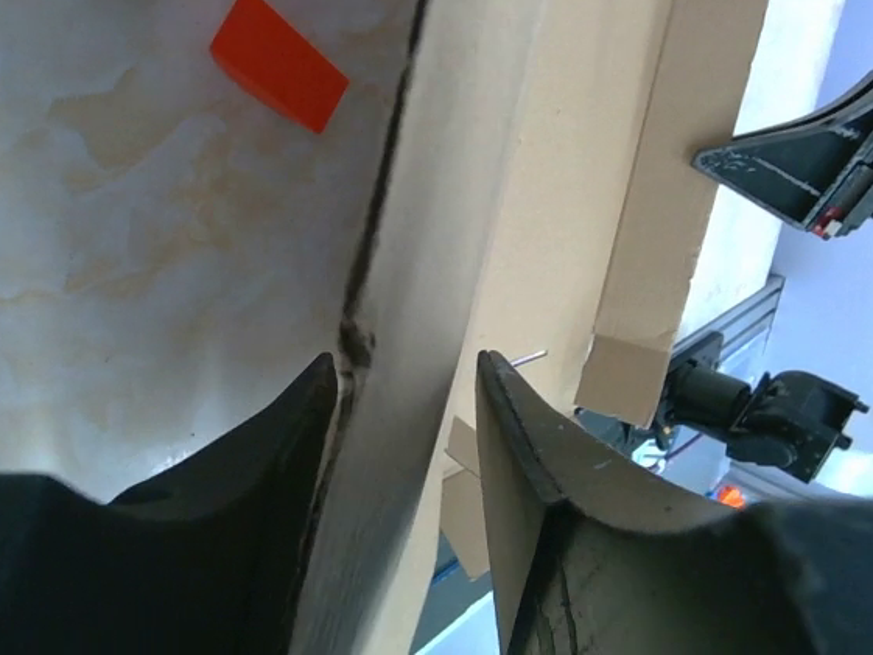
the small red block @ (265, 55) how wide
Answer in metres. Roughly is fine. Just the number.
0.03
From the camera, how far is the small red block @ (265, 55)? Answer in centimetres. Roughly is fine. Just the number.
22
